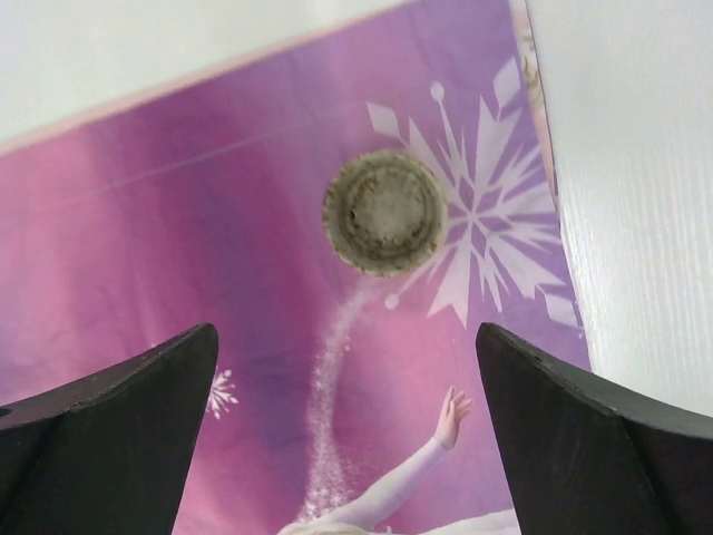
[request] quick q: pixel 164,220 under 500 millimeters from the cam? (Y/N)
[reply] Y
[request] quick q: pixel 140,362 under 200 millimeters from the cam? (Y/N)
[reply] Y
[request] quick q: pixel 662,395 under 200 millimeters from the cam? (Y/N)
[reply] N
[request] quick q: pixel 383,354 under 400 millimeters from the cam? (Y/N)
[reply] Y
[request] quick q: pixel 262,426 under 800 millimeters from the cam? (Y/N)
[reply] Y
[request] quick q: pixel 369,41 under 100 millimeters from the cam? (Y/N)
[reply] N
